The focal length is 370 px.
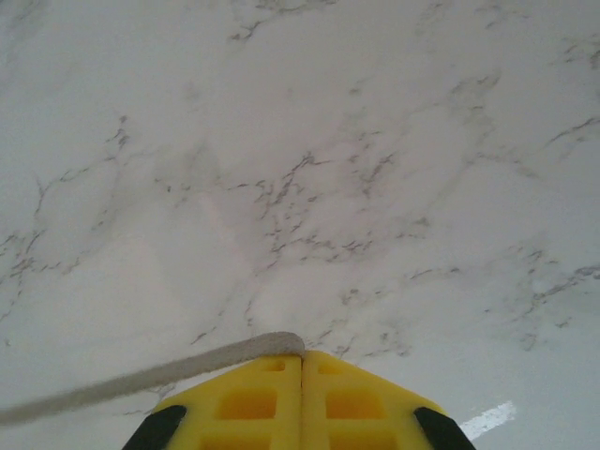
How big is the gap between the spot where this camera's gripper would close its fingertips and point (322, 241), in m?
0.073

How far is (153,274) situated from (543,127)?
0.179 meters

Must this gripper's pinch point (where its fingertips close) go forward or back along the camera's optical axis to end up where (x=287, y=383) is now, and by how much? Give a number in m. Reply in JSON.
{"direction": "back", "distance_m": 0.018}

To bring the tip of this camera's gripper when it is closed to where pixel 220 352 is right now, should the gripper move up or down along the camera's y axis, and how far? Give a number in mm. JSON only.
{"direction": "down", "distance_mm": 19}

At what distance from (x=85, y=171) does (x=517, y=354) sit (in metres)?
0.208

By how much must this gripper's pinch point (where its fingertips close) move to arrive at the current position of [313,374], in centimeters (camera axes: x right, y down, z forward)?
(0.2, -0.4, -1.3)

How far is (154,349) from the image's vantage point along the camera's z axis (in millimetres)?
166

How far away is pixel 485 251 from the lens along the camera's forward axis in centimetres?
14.9

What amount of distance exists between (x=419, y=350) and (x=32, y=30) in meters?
0.243

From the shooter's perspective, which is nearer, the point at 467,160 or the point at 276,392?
the point at 276,392

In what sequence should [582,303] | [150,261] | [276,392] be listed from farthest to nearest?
[150,261] → [582,303] → [276,392]

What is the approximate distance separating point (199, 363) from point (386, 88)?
0.479ft

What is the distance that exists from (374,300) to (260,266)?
0.167ft

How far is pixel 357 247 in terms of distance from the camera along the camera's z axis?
0.514 feet

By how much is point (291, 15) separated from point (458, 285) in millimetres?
141

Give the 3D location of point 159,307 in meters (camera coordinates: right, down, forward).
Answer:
(-0.064, 0.036, 0.167)

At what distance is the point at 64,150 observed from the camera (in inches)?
7.10

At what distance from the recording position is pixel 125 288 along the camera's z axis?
0.170 m

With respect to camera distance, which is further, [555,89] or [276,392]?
[555,89]

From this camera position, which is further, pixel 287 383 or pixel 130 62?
pixel 130 62

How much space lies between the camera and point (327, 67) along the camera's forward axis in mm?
164

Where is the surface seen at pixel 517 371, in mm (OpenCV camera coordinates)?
(86, 57, 144)

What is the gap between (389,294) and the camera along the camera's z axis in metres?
0.153

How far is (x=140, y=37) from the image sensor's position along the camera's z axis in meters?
0.179

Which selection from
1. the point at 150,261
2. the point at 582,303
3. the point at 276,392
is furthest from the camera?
the point at 150,261

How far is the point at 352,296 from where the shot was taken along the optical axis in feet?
0.510

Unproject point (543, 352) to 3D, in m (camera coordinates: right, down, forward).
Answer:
(0.096, 0.049, 0.144)
